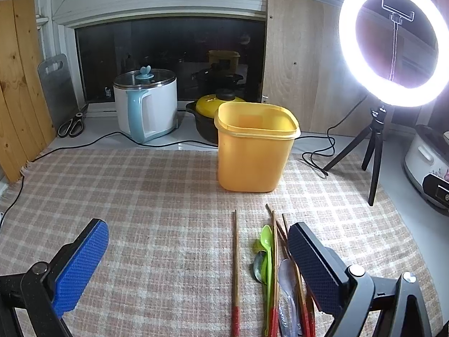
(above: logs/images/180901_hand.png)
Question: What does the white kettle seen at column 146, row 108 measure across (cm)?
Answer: 16.1

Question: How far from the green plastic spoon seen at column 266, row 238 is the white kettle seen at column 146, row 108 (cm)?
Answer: 38.5

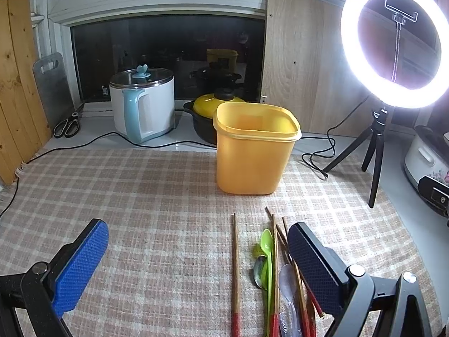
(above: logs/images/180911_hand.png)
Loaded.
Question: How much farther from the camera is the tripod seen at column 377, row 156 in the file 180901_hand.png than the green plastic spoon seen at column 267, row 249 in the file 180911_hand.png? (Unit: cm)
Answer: 5.5

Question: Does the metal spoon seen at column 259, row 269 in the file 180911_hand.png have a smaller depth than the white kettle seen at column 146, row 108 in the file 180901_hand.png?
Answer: Yes.

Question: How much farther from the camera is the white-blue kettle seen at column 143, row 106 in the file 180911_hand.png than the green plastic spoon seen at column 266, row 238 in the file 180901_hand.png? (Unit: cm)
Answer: 17.7

